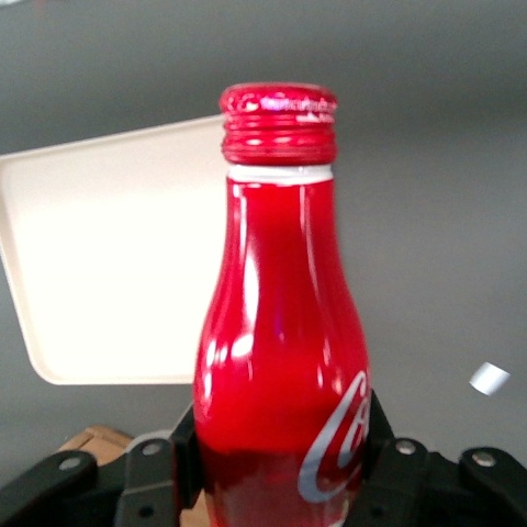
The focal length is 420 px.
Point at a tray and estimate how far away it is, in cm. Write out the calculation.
Position in the image: (96, 264)
Edges: (99, 138), (145, 383)
Apparent span = √((145 − 99)² + (383 − 138)²) = 249 px
Actual span ≈ 26.5 cm
Depth = focal length × actual span / apparent span = 420 × 26.5 / 249 = 44.7 cm
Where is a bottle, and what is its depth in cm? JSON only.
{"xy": [280, 329], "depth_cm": 9.8}
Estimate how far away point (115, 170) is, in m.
0.426
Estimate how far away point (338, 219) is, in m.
0.389
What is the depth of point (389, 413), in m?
0.415
